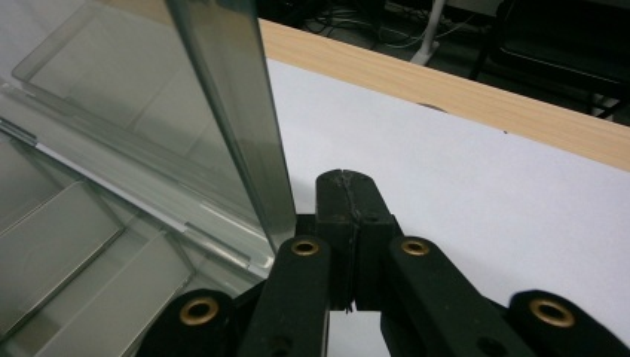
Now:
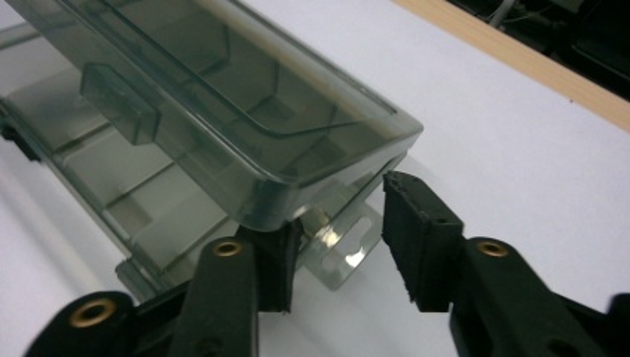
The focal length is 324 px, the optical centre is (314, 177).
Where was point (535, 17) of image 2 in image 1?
[463, 26]
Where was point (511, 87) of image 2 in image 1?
[434, 131]
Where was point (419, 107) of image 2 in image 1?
hidden
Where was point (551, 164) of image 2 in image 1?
[504, 225]
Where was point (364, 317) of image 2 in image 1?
out of view
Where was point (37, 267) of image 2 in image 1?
out of view
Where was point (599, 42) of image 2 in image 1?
[525, 40]
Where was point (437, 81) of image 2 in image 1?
[343, 148]
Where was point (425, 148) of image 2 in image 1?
hidden
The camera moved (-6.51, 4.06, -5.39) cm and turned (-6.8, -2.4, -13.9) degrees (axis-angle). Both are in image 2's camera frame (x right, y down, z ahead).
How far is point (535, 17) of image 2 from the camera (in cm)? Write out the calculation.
Match in image 1: (463, 26)
Lens distortion: small
Corrected for the turn = (463, 26) rotated by (6.8, 2.4, 13.9) degrees = (529, 19)
Parallax in x = 529 - 535 = -6 px, too small to triangulate
Depth by eye: about 159.4 cm
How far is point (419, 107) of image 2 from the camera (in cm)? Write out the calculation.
Match in image 1: hidden, so can't triangulate
Depth by eye: about 24.3 cm
